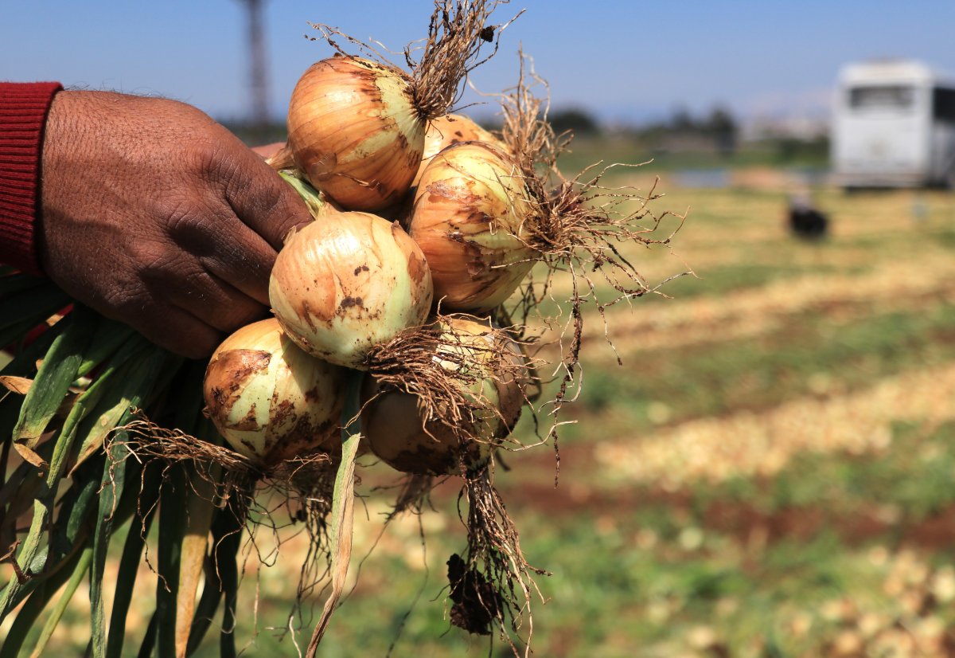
need width of the yellow onion at (472, 225)
Measure in m. Roughly is fine. Number only.
0.08
What's the camera depth reading for the yellow onion at (472, 225), in m? Roughly is fine. Number only.
0.64
